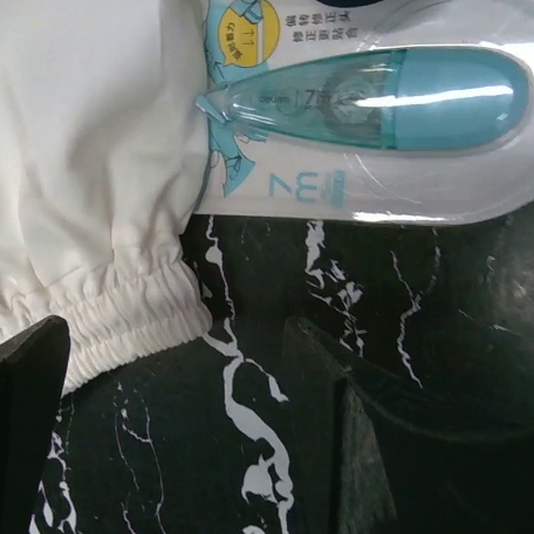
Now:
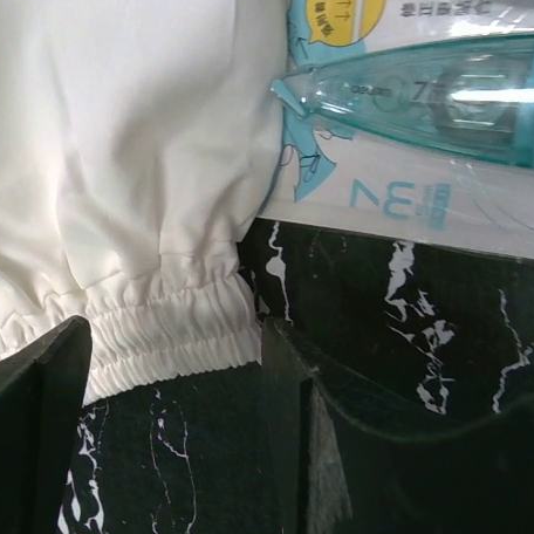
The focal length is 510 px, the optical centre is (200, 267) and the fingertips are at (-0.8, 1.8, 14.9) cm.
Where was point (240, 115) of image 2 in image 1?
[171, 125]
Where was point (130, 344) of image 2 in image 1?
[92, 334]
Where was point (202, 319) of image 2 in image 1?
[154, 302]
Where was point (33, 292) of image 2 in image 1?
[1, 294]
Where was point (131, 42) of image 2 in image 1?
[77, 69]
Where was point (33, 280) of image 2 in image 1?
[0, 283]
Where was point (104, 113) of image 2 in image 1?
[57, 128]
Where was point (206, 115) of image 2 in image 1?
[143, 126]
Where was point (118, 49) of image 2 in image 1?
[66, 75]
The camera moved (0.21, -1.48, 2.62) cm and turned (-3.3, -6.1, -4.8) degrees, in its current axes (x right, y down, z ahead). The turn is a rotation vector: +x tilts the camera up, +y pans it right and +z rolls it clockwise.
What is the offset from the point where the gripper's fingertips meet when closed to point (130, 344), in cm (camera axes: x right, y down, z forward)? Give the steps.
In image 1: (92, 334)
Lens distortion: small
Without the rotation = (92, 334) rotated by (3.3, 6.1, 4.8) degrees = (144, 297)
Parallax in y = 297 − 344 = -47 px
Pixels from centre = 297 − 267 = 30 px
Depth = (focal length × move down − pixels from centre × move ahead) / parallax = (510 × (-1.48) − 30 × 2.62) / (-47) = (-754.8 − 78.6) / (-47) = -833.4 / (-47) = 17.7 cm
Right of the camera = (x − centre x) × depth / focal length = (130 − 200) × 17.7 / 510 = -2.4 cm
Down from the camera = (y − centre y) × depth / focal length = (344 − 267) × 17.7 / 510 = 2.7 cm
Offset = (right, down, depth) − fingertips = (-2.4, 2.7, 17.7) − (-0.8, 1.8, 14.9) = (-1.6, 0.9, 2.8) cm
If I closed now, would that point be between the fingertips? no
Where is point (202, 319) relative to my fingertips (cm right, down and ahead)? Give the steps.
In image 1: (154, 302)
Lens distortion: small
Without the rotation = (154, 302) rotated by (3.3, 6.1, 4.8) degrees = (207, 271)
Parallax in y = 271 − 319 = -48 px
Pixels from centre = 271 − 267 = 4 px
Depth = (focal length × move down − pixels from centre × move ahead) / parallax = (510 × (-1.48) − 4 × 2.62) / (-48) = (-754.8 − 10.48) / (-48) = -765.28 / (-48) = 15.9 cm
Right of the camera = (x − centre x) × depth / focal length = (202 − 200) × 15.9 / 510 = 0.1 cm
Down from the camera = (y − centre y) × depth / focal length = (319 − 267) × 15.9 / 510 = 1.6 cm
Offset = (right, down, depth) − fingertips = (0.1, 1.6, 15.9) − (-0.8, 1.8, 14.9) = (0.9, -0.2, 1.0) cm
If I closed now, would that point be between the fingertips? maybe
